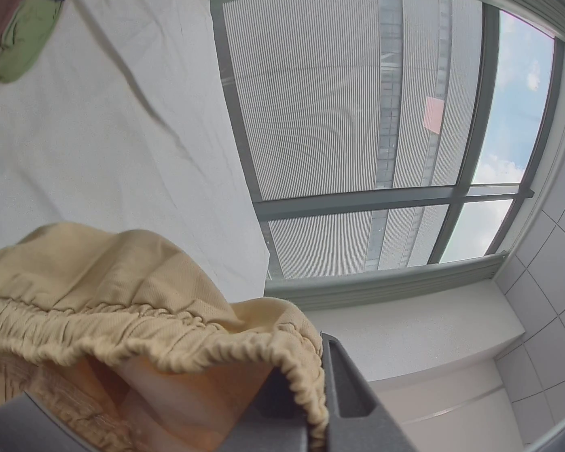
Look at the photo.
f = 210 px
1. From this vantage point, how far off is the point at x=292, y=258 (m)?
1.68
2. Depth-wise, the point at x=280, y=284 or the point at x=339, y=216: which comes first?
point at x=339, y=216
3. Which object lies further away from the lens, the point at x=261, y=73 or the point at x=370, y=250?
point at x=370, y=250
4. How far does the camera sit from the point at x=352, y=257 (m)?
1.67
